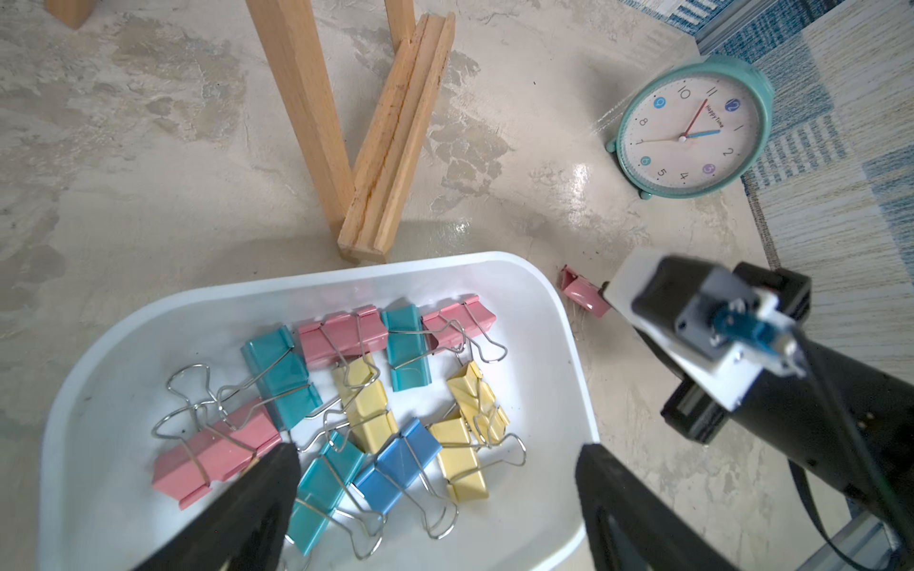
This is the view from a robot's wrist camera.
In the camera's picture, would you move the gripper up or down to point at the teal clock? Answer: Up.
Along the gripper's forward direction, how far do the fingertips have left to the teal clock? No need to be exact. Answer: 27 cm.
Operator question: is the pink binder clip near (350, 336) to the gripper's left in this view? Write 1 for yes and 0 for no. Answer: 1
Identify whether the yellow clip near (471, 391) is left or right of the gripper in the image. Answer: Right.
Would the gripper still be short of the yellow clip near (471, 391) after advancing 4 cm in the direction it points? Write 1 for yes and 0 for no. Answer: 1
Is the teal clock left or right of the gripper, and by how much? No need to be exact. Answer: 25 cm to the right.
